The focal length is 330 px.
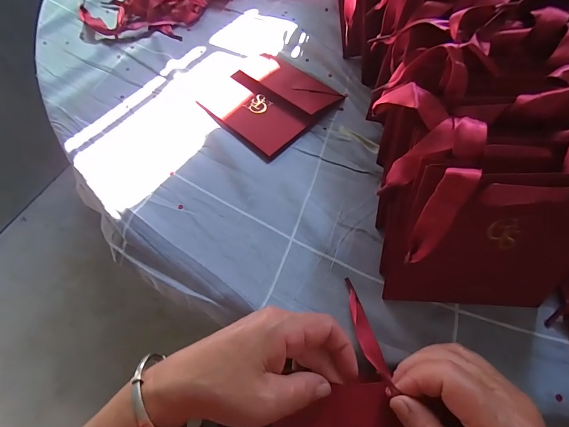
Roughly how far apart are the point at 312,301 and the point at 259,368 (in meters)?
0.105

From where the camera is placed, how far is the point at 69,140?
399 mm

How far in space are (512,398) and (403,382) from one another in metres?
0.059

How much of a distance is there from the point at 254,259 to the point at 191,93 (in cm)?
25.4

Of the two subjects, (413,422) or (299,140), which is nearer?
(413,422)

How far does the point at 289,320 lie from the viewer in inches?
8.47

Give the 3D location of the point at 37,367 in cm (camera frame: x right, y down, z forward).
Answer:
(-87.2, 54.5, 115.6)

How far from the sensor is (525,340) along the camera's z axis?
27.7 cm

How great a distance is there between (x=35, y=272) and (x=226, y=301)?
1394 millimetres

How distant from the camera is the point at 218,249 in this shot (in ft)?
1.064

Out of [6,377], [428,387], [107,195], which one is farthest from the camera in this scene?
[6,377]

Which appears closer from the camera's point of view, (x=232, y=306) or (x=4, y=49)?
(x=232, y=306)

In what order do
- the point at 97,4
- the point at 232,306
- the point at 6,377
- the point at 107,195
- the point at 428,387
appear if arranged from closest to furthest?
the point at 428,387 → the point at 232,306 → the point at 107,195 → the point at 97,4 → the point at 6,377

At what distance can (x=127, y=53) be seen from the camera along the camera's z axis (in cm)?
48.4

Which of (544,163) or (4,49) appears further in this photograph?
(4,49)

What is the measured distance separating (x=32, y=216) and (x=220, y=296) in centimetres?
148.2

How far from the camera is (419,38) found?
0.289 metres

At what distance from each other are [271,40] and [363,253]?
0.362 meters

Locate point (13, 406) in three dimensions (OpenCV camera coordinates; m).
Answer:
(-0.911, 0.647, 1.096)

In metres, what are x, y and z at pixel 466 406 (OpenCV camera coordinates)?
(0.101, 0.108, 0.182)

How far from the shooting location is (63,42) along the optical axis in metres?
0.508

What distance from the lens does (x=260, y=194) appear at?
0.357 meters

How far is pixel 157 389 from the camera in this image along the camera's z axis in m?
0.203
